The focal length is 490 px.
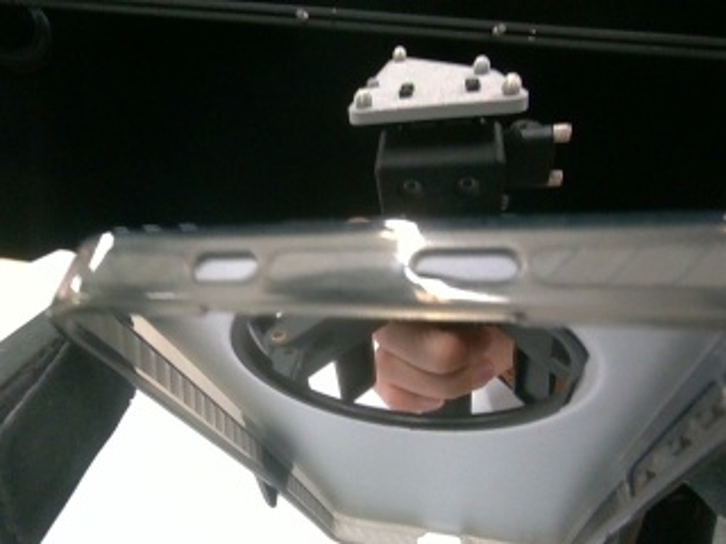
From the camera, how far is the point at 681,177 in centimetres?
107.3

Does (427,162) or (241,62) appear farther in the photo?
(241,62)

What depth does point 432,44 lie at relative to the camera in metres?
1.05

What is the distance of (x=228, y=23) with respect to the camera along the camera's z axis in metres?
1.11

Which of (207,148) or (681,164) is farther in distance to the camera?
(207,148)

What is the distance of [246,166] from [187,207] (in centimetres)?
20.6

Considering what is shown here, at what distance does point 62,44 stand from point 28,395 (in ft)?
4.77

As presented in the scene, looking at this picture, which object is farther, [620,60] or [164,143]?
[164,143]

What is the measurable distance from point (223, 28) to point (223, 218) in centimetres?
46.1

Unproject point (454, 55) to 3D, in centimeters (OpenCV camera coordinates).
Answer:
(19.1, -45.7, 105.6)

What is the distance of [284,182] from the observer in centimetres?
123.3

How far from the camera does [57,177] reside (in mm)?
1291

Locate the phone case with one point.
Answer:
[425,452]

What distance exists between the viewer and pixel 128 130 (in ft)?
4.04

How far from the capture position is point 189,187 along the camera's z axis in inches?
49.77

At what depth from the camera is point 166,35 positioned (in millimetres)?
1137

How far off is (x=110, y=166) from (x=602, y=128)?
46.91 inches

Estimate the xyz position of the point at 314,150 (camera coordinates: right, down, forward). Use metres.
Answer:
(-0.121, -0.296, 1.195)
